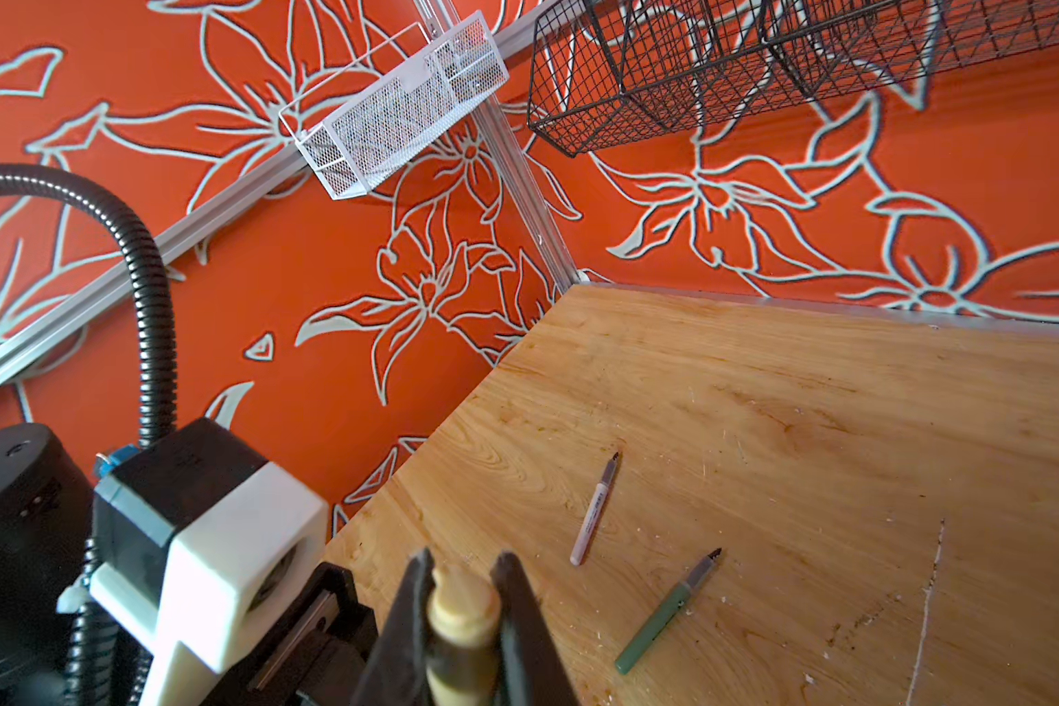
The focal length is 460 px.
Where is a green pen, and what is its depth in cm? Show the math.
Position in the image: (665, 619)
Edges: (617, 669), (719, 548)
Size in the image = √((719 − 617)² + (669 − 548)²) = 158 px
Actual size ≈ 12.2 cm
Distance from the camera = focal length × actual size ÷ size in the image = 460 × 12.2 ÷ 158 = 35.5 cm
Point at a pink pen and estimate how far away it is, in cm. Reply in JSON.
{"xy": [594, 512], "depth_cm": 46.5}
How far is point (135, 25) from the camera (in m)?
0.529
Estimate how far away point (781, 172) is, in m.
0.488
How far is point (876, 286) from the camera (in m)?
0.487
